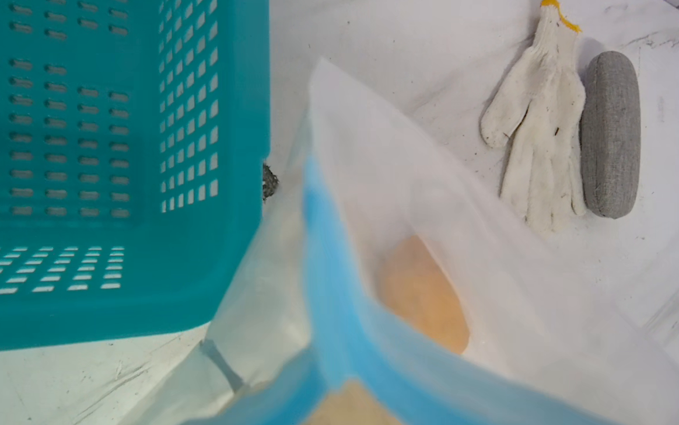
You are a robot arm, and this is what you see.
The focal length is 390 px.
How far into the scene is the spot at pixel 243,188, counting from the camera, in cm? roughly 15.5 centimetres
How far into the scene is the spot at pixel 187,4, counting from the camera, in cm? roughly 19.9 centimetres
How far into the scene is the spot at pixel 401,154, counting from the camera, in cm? roughly 32.7 centimetres
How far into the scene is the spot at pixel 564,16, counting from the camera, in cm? roughly 44.3 centimetres
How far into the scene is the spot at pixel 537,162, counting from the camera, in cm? roughly 39.6 centimetres
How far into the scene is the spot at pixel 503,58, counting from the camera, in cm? roughly 39.3 centimetres
